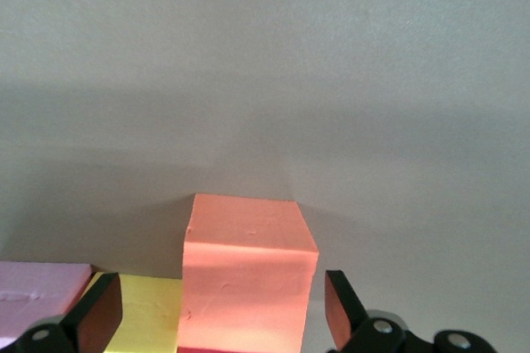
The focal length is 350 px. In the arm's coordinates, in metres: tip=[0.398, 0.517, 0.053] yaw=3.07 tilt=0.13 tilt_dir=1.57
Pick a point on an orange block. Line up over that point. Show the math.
Orange block: pixel (247, 272)
Going straight down, the gripper lands at: (223, 277)
Offset right in the picture: about 0.011 m
Offset up in the picture: about 0.009 m
Picture right, in the arm's axes = (cos(yaw), sin(yaw)) = (cos(3.07), sin(3.07)) = (-0.997, 0.072)
Picture up, in the arm's axes = (-sin(yaw), cos(yaw)) = (-0.072, -0.997)
Move = offset right * picture right + offset up * picture up = 0.011 * (-0.997, 0.072) + 0.009 * (-0.072, -0.997) = (-0.012, -0.008) m
New position = tip + move = (0.398, 0.517) + (-0.012, -0.008) = (0.386, 0.509) m
Distance to move = sqrt((-0.012)^2 + (-0.008)^2) = 0.014 m
Lined up before moving (within 0.02 m)? 0.014 < 0.02, so yes
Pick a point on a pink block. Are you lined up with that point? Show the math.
Pink block: pixel (26, 294)
Going straight down, the gripper lands at: (223, 277)
Offset right in the picture: about -0.112 m
Offset up in the picture: about -0.025 m
Picture right, in the arm's axes = (cos(yaw), sin(yaw)) = (cos(3.07), sin(3.07)) = (-0.997, 0.072)
Picture up, in the arm's axes = (-sin(yaw), cos(yaw)) = (-0.072, -0.997)
Move = offset right * picture right + offset up * picture up = -0.112 * (-0.997, 0.072) + (-0.025) * (-0.072, -0.997) = (0.113, 0.017) m
New position = tip + move = (0.398, 0.517) + (0.113, 0.017) = (0.511, 0.534) m
Distance to move = sqrt(0.113^2 + 0.017^2) = 0.114 m
Lined up (within 0.02 m)? 0.114 >= 0.02, so no
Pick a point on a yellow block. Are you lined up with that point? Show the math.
Yellow block: pixel (142, 315)
Going straight down, the gripper lands at: (223, 277)
Offset right in the picture: about -0.046 m
Offset up in the picture: about -0.034 m
Picture right, in the arm's axes = (cos(yaw), sin(yaw)) = (cos(3.07), sin(3.07)) = (-0.997, 0.072)
Picture up, in the arm's axes = (-sin(yaw), cos(yaw)) = (-0.072, -0.997)
Move = offset right * picture right + offset up * picture up = -0.046 * (-0.997, 0.072) + (-0.034) * (-0.072, -0.997) = (0.048, 0.031) m
New position = tip + move = (0.398, 0.517) + (0.048, 0.031) = (0.446, 0.548) m
Distance to move = sqrt(0.048^2 + 0.031^2) = 0.057 m
Lined up (within 0.02 m)? 0.057 >= 0.02, so no
